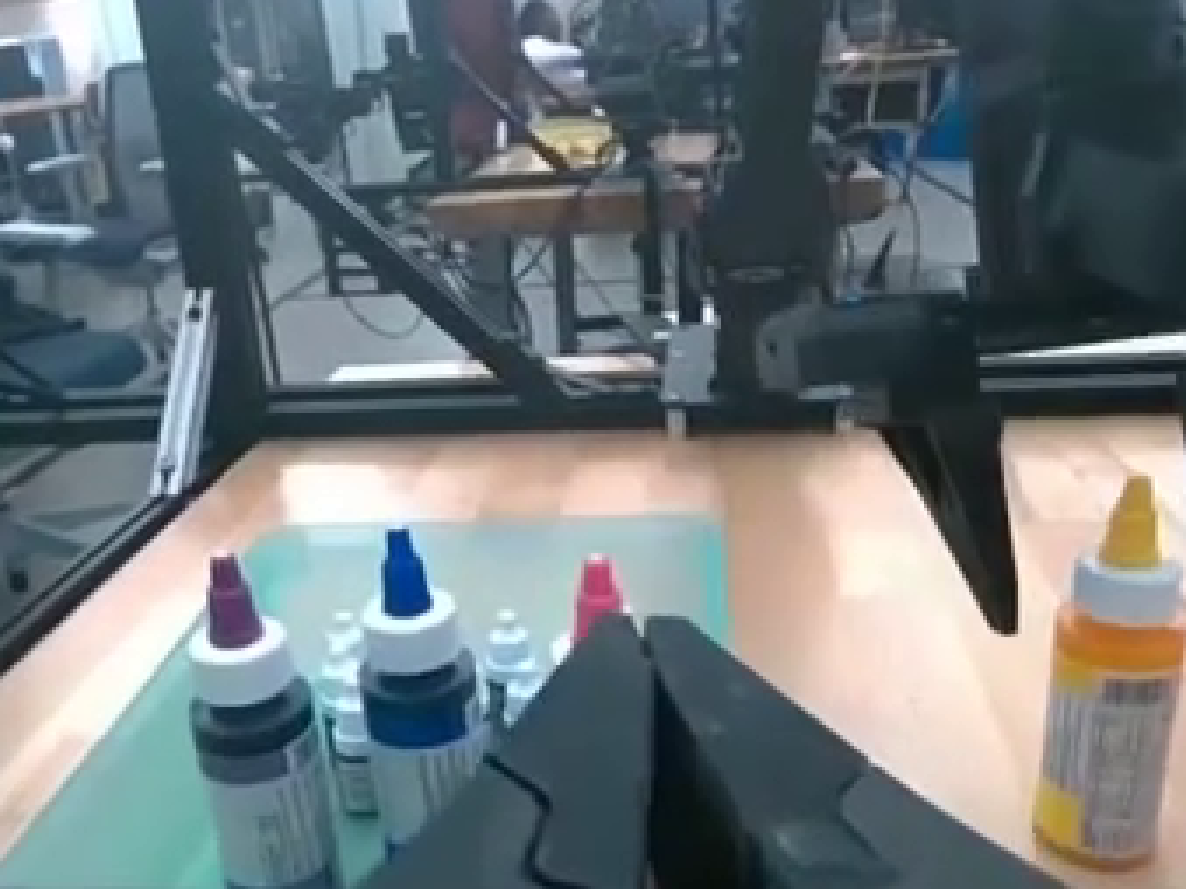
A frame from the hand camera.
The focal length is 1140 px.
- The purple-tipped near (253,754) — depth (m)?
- Roughly 0.309m.
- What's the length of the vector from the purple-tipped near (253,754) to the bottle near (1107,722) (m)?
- Roughly 0.240m.
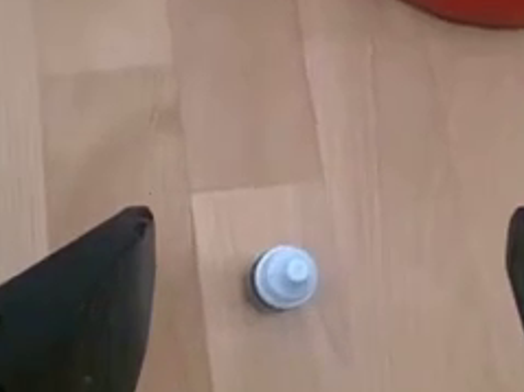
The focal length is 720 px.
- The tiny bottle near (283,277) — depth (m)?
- Roughly 0.204m.
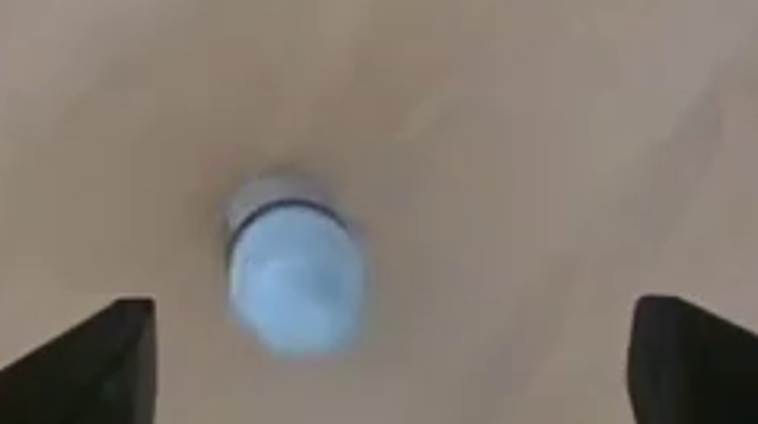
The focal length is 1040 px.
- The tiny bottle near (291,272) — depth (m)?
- Roughly 0.139m.
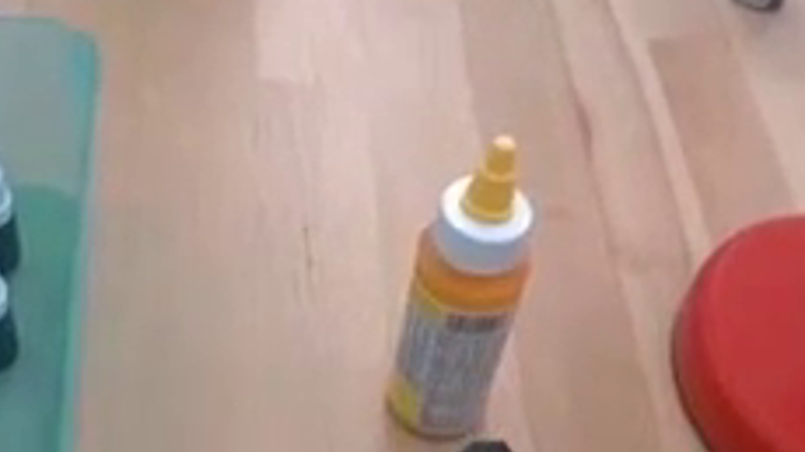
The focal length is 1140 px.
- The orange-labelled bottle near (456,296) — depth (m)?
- Roughly 0.336m.
